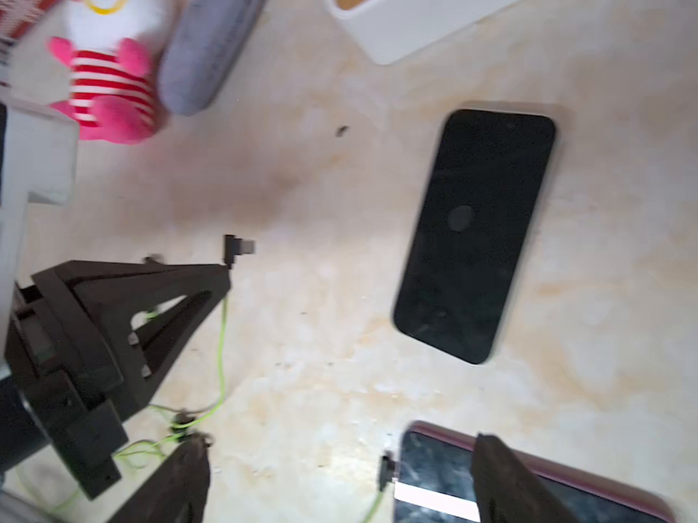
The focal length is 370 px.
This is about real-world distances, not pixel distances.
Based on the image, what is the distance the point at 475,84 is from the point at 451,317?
149 mm

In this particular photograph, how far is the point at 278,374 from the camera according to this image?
321 mm

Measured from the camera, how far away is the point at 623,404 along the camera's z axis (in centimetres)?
20.8

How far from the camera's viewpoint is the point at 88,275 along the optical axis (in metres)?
0.172

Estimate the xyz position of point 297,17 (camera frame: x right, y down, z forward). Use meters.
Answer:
(-0.048, -0.208, 0.335)

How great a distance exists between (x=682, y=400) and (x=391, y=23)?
26.2cm

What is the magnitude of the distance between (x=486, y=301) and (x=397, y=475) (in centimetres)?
12.9

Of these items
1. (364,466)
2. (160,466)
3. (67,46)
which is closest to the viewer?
(160,466)

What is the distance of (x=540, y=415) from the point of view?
0.226 metres

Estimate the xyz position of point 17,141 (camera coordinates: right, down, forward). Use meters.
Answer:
(-0.109, -0.037, 0.117)

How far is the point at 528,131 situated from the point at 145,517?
0.250 m

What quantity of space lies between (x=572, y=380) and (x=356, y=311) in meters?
0.144

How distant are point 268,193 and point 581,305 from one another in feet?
0.833

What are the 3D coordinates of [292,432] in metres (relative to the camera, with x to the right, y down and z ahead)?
(-0.047, 0.134, 0.309)

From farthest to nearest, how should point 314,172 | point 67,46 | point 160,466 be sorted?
point 67,46 > point 314,172 > point 160,466

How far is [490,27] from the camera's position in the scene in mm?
254

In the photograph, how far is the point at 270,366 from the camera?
325 millimetres

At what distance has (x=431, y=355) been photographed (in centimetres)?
25.9

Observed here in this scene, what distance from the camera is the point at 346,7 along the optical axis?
9.36 inches

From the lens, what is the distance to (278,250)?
32.9 cm

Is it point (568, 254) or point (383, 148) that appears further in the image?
point (383, 148)

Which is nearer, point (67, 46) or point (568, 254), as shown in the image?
point (568, 254)
